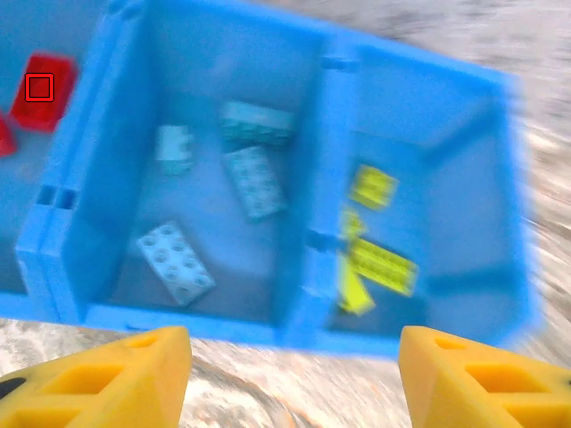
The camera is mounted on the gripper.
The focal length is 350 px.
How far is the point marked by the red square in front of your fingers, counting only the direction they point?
23.5cm
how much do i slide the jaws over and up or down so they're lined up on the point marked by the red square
left: 21.3cm, then up: 4.3cm
